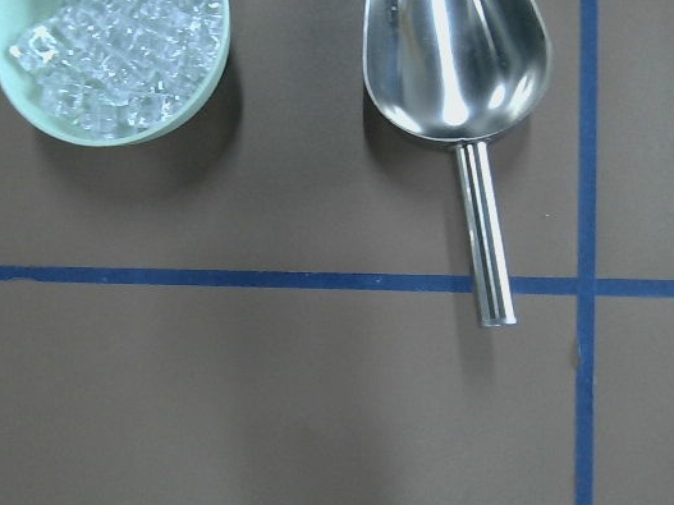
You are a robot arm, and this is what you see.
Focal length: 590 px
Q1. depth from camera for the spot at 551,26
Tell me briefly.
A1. From the lens, the spot at 551,26 is about 347 mm away.

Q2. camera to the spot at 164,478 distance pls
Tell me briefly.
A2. The spot at 164,478 is at a depth of 363 mm.

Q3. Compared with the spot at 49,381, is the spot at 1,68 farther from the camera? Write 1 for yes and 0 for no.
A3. 0

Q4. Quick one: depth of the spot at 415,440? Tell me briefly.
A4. The depth of the spot at 415,440 is 351 mm.

